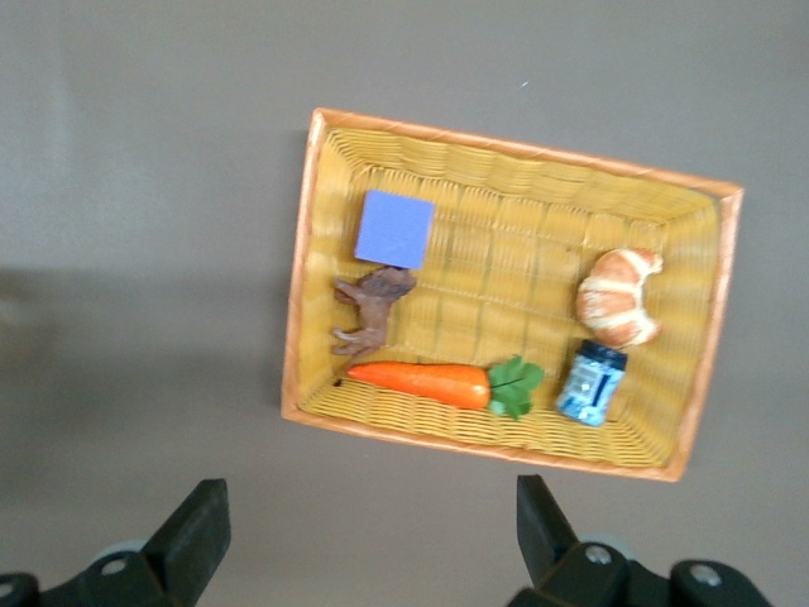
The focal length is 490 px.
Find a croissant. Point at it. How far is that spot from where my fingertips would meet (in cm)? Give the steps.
Where the fingertips would meet: at (375, 483), depth ≈ 16.4 cm
Croissant: at (611, 310), depth ≈ 46.0 cm
Forward = object depth - fingertip depth = 46.0 - 16.4 = 29.6 cm
Right of the fingertips ≈ 20.3 cm
Down from the fingertips ≈ -5.5 cm
Total distance = √(forward² + right² + down²) = √(29.6² + 20.3² + (-5.5)²) = 36.3 cm
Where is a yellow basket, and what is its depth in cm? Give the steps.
Pixel: (526, 214)
Edges: (293, 263), (719, 338)
Apparent span = √((719 - 293)² + (338 - 263)²) = 433 px
Physical span ≈ 39.6 cm
Depth = focal length × physical span / apparent span = 490 × 39.6 / 433 = 44.8 cm
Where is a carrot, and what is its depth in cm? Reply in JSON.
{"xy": [501, 388], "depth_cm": 48.4}
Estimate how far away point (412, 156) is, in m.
0.449
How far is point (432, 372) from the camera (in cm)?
48.8
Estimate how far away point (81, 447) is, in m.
0.509
